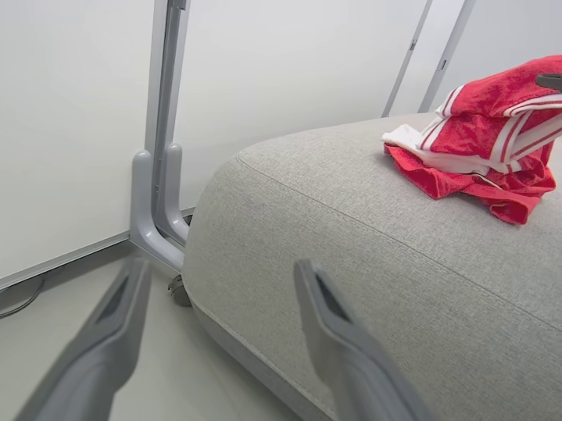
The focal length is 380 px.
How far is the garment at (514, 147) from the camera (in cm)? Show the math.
True span ≈ 14.1 cm
Edges: (472, 81), (544, 193)
Span in pixels = √((544 - 472)² + (193 - 81)²) = 133 px
Depth = focal length × true span / span in pixels = 380 × 14.1 / 133 = 40.3 cm
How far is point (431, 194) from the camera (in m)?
0.397
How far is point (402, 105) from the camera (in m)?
1.446
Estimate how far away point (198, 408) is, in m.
0.548
